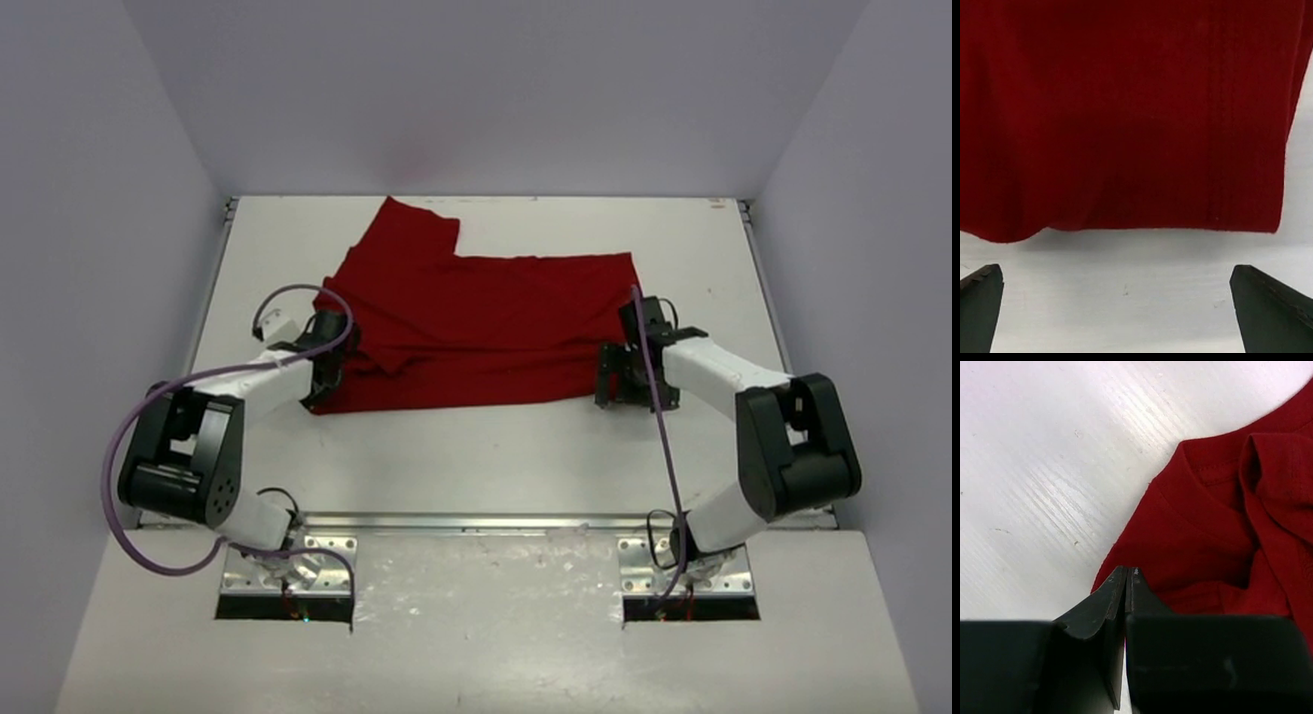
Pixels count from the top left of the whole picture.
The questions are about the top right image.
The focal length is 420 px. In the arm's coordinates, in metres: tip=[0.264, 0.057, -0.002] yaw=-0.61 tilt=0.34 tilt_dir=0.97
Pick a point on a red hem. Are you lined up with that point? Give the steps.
Red hem: at (1127, 159)
Spot straight below the gripper: (1110, 246)
Gap right in the image ≈ 0.006 m
Gap up in the image ≈ 0.041 m
Image right, in the arm's axes = (cos(yaw), sin(yaw)) = (cos(-0.61), sin(-0.61)) = (0.820, -0.573)
Image up, in the arm's axes = (-sin(yaw), cos(yaw)) = (0.573, 0.820)
Move = gap right × image right + gap up × image up = 0.006 × (0.820, -0.573) + 0.041 × (0.573, 0.820) = (0.028, 0.030) m
Goal = tip + move = (0.264, 0.057) + (0.028, 0.030) = (0.292, 0.087) m
Distance to move = √(0.028² + 0.030²) = 0.041 m
Lined up (within 0.02 m)? 0.041 ≥ 0.02, so no
